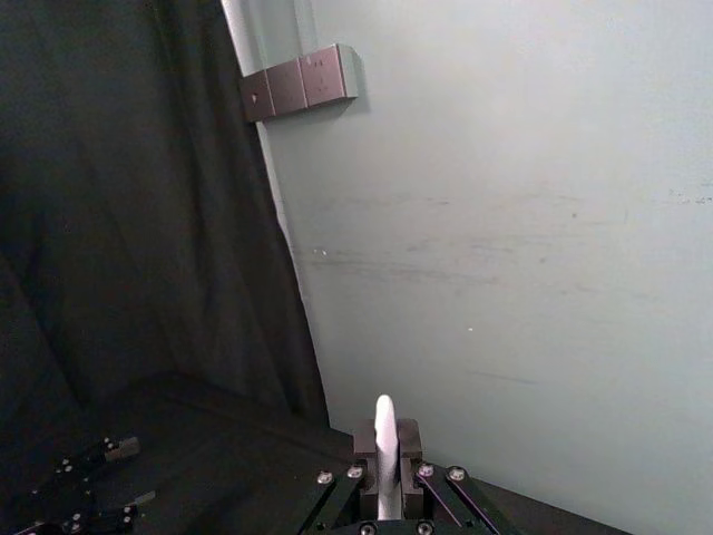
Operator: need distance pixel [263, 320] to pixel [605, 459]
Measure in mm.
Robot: 734
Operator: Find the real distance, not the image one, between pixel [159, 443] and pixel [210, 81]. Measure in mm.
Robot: 688
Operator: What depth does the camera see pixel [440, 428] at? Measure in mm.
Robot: 939
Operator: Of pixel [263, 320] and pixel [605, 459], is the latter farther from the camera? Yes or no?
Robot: no
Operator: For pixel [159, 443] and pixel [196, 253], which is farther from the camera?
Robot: pixel [196, 253]
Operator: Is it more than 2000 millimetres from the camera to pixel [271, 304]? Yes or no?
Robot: no
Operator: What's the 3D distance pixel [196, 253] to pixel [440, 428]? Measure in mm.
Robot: 646
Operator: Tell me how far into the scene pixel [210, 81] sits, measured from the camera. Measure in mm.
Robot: 890
